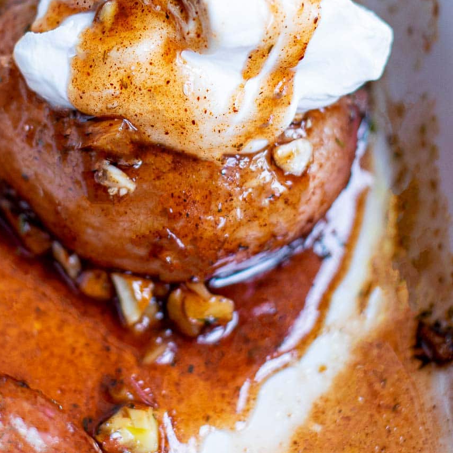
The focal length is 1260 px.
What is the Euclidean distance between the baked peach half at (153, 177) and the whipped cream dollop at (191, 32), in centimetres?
Approx. 3.0 cm

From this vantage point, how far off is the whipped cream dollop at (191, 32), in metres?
Approx. 0.212 m

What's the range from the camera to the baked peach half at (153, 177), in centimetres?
Approx. 22.6 cm

